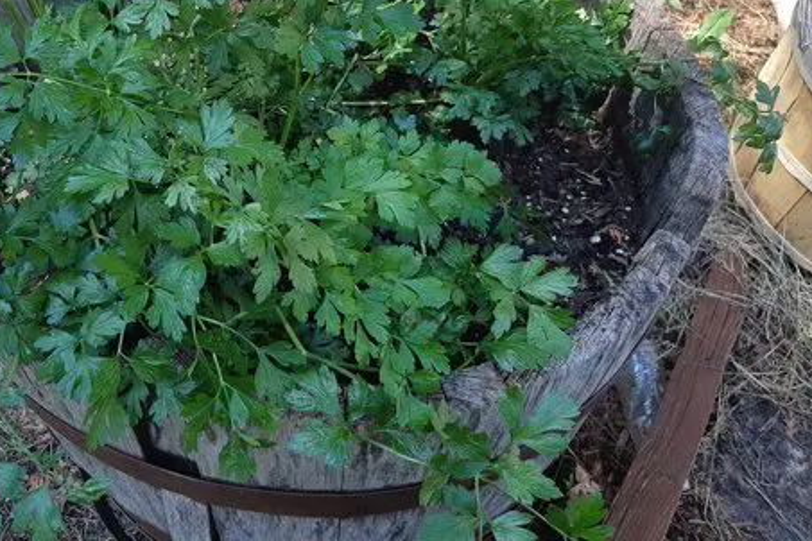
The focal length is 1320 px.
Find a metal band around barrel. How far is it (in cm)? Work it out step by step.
Position in the image: (242, 489)
Edges: (31, 407), (414, 507)
Size in the image = √((414 - 31)² + (507 - 407)²) = 396 px
Real size ≈ 27.0 cm
Depth = focal length · real size / size in the image = 1320 · 27.0 / 396 = 90.0 cm
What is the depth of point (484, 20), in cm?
103.9
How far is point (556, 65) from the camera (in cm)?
102.2
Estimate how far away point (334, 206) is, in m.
0.805
